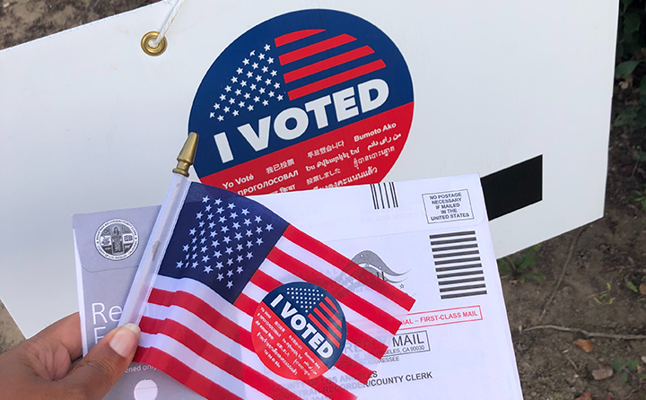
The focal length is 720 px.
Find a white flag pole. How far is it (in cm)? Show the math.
Pixel: (160, 234)
Endpoints: (129, 322), (196, 134)
Apparent span = sqrt((196 - 129)^2 + (322 - 134)^2) = 200 px
Real span: about 11.5 cm
Distance = focal length * real span / apparent span = 720 * 11.5 / 200 = 41.4 cm
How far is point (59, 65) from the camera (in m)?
0.501
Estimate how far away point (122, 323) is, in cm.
40.7
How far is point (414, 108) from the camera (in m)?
0.579
